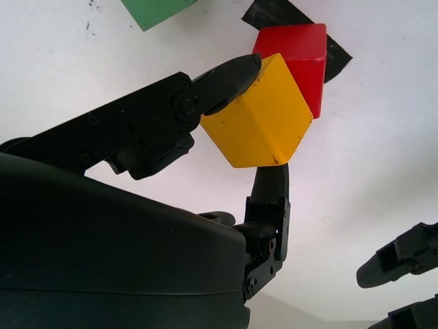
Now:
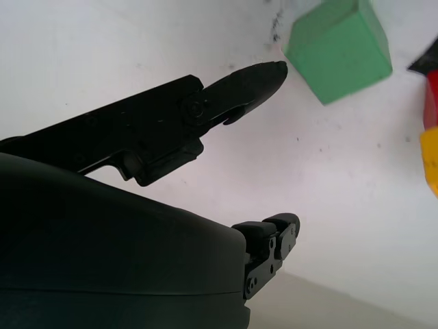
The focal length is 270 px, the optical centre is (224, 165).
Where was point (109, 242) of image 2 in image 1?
on the gripper
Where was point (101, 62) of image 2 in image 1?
out of view
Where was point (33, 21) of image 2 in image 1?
out of view
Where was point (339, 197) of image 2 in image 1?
[212, 176]
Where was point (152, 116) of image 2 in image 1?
on the gripper
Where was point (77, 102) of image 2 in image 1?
out of view
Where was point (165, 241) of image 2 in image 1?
on the gripper
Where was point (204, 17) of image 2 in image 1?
out of view
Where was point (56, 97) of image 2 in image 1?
out of view
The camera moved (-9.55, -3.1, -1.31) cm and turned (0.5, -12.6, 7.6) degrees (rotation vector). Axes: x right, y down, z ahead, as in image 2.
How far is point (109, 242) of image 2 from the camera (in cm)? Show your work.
In image 1: it moves with the camera, so can't triangulate
Estimated depth ≈ 5.6 cm
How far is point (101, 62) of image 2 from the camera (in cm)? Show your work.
In image 1: out of view, so can't triangulate
Estimated depth ≈ 29.7 cm
